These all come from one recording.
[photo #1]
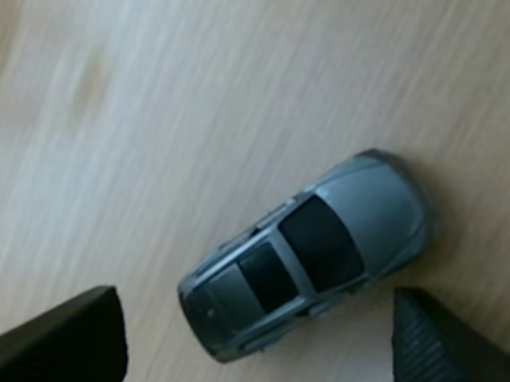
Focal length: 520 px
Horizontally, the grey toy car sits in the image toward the right.
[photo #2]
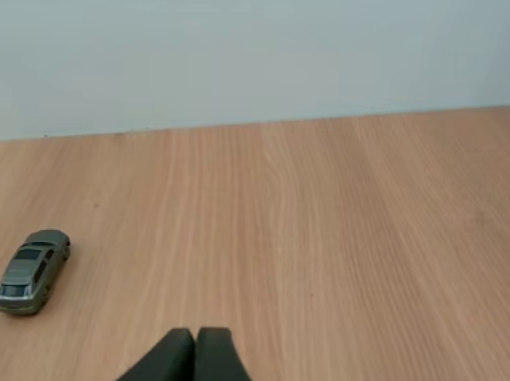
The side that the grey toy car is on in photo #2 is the left.
